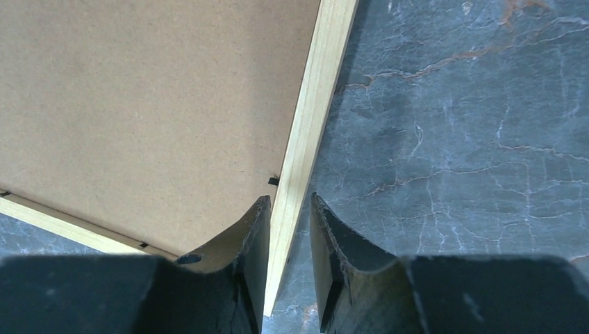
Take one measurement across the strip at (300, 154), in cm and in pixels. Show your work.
Actual span: about 1.6 cm
Opposite edges: (286, 151), (314, 158)
Span in the image = sqrt((314 - 286)^2 + (158 - 151)^2) = 29 px
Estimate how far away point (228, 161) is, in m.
0.18
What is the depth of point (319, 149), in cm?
17.1
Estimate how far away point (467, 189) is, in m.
0.16
